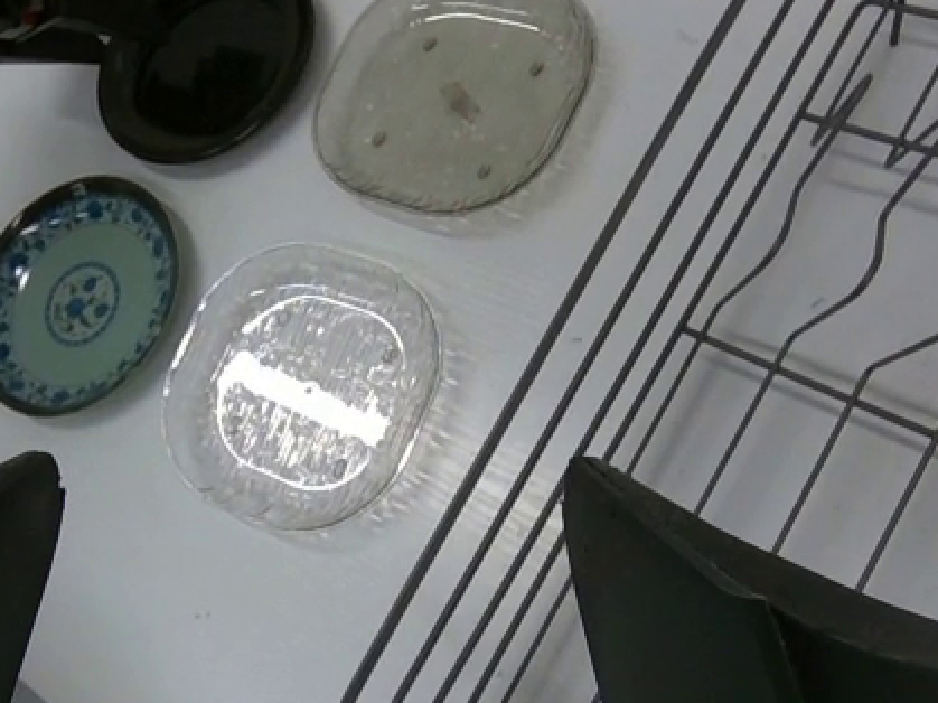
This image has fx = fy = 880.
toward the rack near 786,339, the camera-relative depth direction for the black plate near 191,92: closer
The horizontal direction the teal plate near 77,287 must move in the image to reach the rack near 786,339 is right.
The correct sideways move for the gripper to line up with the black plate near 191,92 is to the left.
